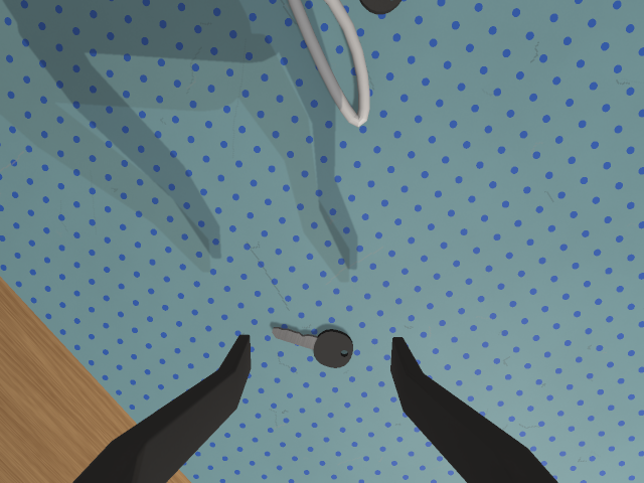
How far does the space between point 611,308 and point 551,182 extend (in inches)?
2.92

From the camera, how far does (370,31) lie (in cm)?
16.7

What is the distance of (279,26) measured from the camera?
0.168 m

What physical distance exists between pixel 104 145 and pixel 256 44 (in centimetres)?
9.1

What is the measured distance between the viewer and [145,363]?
0.210m

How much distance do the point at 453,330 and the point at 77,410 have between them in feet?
4.370

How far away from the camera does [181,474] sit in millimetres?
1162

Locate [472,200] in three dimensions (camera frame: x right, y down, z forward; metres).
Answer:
(0.074, -0.020, 0.180)

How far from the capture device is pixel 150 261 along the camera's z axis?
0.197 metres

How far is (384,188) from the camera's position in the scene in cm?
18.2

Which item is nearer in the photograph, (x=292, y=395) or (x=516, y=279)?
(x=516, y=279)

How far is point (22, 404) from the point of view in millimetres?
1138

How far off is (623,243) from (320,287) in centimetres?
15.2

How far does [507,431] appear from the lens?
20.7cm

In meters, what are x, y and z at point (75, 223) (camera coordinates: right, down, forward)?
(-0.130, -0.009, 0.194)

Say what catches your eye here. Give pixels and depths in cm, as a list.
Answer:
- key (321, 345): 19.8 cm

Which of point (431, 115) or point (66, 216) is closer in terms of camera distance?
point (431, 115)

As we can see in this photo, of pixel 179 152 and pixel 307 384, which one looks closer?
pixel 179 152
